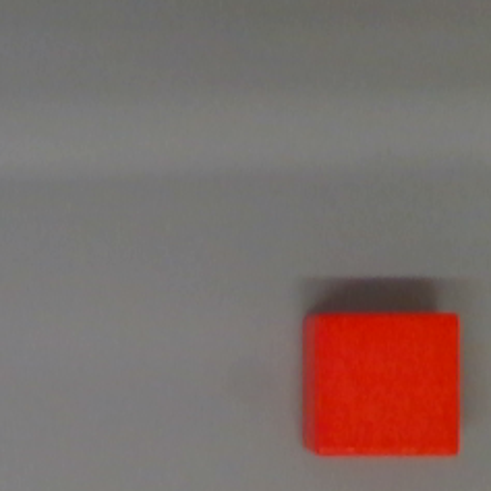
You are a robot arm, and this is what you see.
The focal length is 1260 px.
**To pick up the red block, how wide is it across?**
0.047 m

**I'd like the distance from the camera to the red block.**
0.394 m

